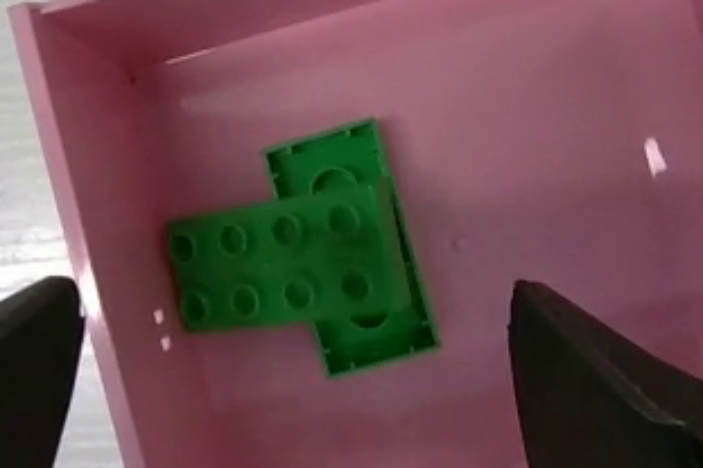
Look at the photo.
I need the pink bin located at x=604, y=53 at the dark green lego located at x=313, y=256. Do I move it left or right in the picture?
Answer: left
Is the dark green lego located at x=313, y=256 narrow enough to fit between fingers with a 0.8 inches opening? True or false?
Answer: false
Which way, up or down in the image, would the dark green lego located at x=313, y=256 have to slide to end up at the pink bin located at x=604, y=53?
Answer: up
